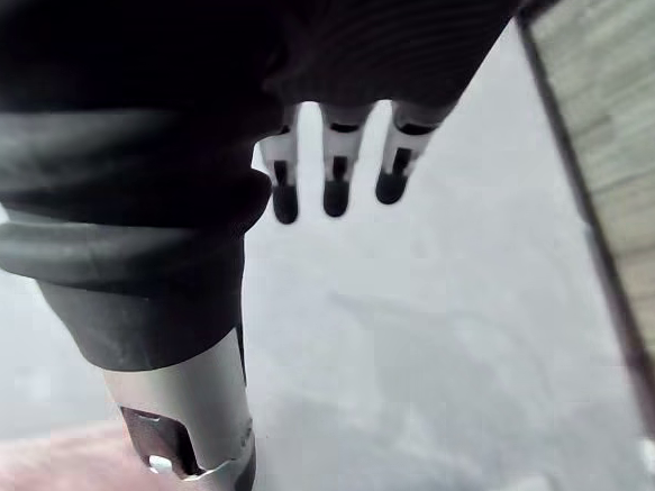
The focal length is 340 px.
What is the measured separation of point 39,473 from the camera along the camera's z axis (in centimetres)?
17.5

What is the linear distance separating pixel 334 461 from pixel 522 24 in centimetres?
84.1

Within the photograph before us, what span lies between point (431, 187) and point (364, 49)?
1.200ft

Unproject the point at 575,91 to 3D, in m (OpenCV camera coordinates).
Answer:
(0.438, -0.272, 0.598)

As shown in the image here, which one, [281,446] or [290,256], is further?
[290,256]

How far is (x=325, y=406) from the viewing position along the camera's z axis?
0.863ft

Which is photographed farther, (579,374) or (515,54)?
(515,54)

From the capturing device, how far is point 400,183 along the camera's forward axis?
14.3cm

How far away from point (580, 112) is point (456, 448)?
1.966 ft

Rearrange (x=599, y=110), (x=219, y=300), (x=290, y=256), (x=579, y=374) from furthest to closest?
(x=599, y=110) > (x=579, y=374) > (x=290, y=256) > (x=219, y=300)

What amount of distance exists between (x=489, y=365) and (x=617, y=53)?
56.4 cm

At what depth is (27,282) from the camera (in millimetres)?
196

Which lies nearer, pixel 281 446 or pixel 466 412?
pixel 281 446

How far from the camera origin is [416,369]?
1.041 feet

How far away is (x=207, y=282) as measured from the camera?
0.213ft

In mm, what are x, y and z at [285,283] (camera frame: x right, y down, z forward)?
(-34, 31, 277)

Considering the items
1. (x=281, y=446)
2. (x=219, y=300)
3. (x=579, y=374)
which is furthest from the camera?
(x=579, y=374)

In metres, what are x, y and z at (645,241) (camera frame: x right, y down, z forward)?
(0.482, -0.007, 0.506)

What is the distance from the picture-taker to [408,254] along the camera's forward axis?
356 mm

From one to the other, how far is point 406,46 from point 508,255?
0.44 m

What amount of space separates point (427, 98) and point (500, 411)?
1.253ft

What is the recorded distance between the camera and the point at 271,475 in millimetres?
230

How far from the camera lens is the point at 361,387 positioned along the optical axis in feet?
0.93
